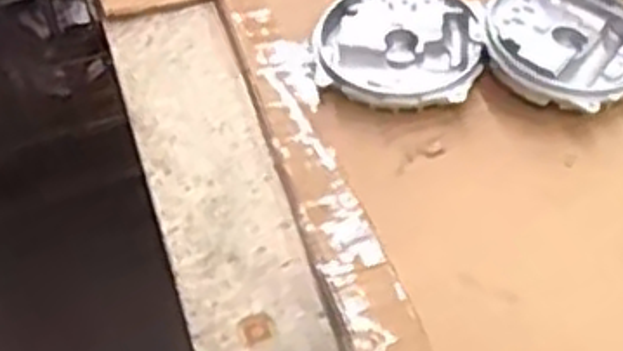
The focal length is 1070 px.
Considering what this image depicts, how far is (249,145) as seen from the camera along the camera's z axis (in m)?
0.673

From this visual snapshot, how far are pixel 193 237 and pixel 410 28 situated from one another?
0.666 ft

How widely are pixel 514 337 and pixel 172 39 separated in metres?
0.327

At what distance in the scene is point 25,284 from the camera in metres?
1.493

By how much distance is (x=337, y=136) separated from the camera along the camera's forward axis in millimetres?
664

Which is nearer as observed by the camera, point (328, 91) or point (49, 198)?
point (328, 91)

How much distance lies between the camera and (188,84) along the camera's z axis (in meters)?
0.712

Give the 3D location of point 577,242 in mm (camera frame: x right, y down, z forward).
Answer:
(151, 38, 599)

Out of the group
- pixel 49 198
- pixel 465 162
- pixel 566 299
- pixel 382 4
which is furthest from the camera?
pixel 49 198

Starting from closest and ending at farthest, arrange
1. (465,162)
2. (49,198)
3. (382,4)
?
(465,162)
(382,4)
(49,198)

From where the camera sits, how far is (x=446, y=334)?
56.1 cm

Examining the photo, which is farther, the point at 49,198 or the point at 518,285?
the point at 49,198

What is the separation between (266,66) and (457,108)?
0.439 ft

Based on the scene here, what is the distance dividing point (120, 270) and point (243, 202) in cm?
90.0

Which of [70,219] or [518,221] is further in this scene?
[70,219]

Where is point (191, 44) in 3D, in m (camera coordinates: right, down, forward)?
(-0.081, -0.089, 0.739)

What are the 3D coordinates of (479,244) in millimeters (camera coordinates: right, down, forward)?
(95, 39, 601)

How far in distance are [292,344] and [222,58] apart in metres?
0.232

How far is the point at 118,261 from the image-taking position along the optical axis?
59.34 inches

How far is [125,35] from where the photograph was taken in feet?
2.470

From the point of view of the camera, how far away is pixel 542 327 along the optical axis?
1.847ft

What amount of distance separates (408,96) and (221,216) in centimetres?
13.8

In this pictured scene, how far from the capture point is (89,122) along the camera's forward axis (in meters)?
1.474
